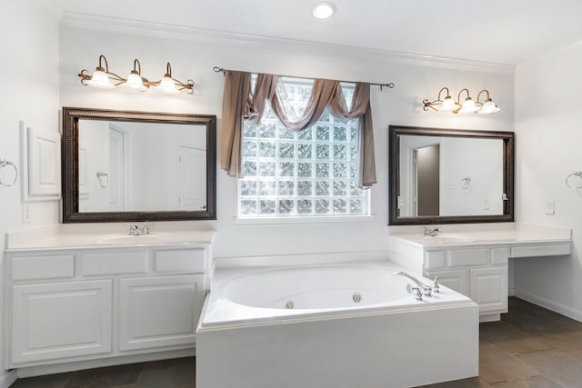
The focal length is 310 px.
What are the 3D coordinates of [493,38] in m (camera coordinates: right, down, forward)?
(1.73, -1.33, 2.70)

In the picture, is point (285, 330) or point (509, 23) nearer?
point (285, 330)

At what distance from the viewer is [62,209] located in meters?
2.44

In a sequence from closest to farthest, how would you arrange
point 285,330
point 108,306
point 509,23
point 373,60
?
point 285,330 < point 108,306 < point 509,23 < point 373,60

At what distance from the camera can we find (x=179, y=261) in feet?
7.06

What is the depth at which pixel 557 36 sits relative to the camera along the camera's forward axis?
267 cm

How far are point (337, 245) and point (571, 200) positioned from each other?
6.99 feet

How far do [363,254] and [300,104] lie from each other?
5.02ft

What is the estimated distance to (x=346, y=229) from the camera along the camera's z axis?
2.96 metres

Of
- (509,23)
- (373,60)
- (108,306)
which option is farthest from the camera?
(373,60)

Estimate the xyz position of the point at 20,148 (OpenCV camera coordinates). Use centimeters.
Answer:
(-172, -29, 200)

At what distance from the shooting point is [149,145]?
8.50ft

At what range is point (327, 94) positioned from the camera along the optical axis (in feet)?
9.18

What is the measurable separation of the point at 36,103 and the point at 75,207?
2.60 ft

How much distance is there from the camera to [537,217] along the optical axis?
10.3 feet

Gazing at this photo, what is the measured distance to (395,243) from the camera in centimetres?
295

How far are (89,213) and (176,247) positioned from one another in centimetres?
90

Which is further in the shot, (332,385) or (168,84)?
(168,84)

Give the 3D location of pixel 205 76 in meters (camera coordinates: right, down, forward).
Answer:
(-0.73, -0.99, 2.66)

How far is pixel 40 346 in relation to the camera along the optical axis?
1.95 m

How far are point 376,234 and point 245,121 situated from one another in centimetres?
161

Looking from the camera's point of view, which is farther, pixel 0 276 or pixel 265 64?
pixel 265 64

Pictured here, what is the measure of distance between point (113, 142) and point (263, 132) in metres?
1.23
